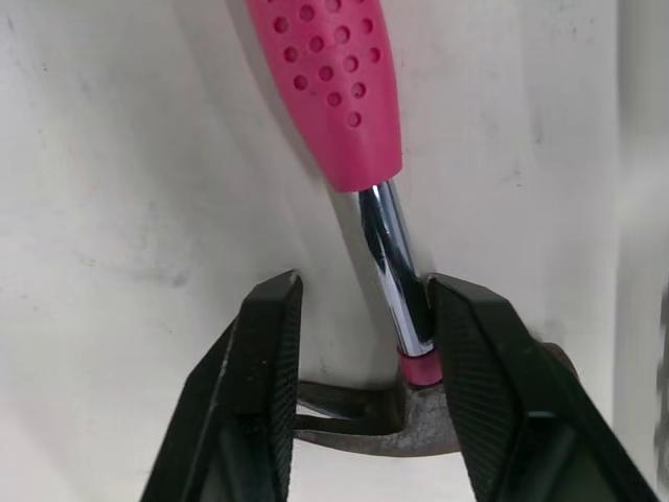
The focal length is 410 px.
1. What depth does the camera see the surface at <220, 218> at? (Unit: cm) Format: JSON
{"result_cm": 9.4}
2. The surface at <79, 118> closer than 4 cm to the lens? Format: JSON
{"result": false}
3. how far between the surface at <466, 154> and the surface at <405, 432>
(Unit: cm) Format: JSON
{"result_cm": 6.7}
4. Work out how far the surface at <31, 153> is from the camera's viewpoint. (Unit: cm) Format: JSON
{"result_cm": 8.7}
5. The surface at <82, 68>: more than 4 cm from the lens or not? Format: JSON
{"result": true}
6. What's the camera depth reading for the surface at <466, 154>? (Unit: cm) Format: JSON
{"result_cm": 8.6}
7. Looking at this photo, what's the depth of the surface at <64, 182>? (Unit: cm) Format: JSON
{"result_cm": 9.0}
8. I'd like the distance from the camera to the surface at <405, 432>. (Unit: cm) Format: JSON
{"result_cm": 9.9}
